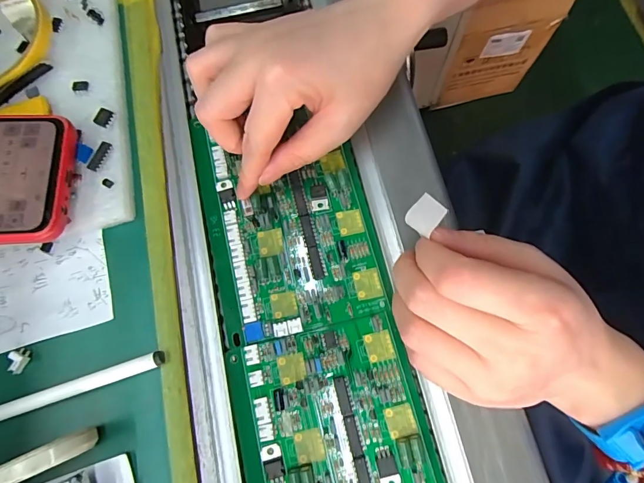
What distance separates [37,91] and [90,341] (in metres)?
0.17

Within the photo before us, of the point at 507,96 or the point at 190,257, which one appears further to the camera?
the point at 507,96

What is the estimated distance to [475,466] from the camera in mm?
194

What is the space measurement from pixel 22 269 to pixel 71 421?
9.3 centimetres

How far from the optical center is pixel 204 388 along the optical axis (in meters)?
0.21

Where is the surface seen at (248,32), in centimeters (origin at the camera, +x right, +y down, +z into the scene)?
(-3.8, -10.8, 20.8)

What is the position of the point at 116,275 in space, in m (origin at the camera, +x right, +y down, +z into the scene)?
(-0.120, 0.020, 0.233)

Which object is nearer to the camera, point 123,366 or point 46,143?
point 123,366

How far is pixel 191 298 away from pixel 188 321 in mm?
12

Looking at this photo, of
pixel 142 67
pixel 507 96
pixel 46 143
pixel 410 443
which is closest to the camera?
pixel 410 443

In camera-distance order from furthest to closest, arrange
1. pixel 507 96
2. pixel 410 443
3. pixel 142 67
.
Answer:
pixel 507 96, pixel 142 67, pixel 410 443

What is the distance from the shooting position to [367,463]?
0.21m

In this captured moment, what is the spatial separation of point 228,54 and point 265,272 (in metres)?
0.12

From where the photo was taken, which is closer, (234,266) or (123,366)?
(123,366)

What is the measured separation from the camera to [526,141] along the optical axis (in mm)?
378

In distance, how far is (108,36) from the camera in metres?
0.27

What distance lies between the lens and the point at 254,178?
0.757ft

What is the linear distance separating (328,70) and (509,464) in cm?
21.1

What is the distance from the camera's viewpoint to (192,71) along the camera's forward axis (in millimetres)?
209

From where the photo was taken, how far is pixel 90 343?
22.1cm

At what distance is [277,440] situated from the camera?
21.2 centimetres

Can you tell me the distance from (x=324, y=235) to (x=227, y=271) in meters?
0.06

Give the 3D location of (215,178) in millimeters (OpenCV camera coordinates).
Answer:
(-67, -40, 255)
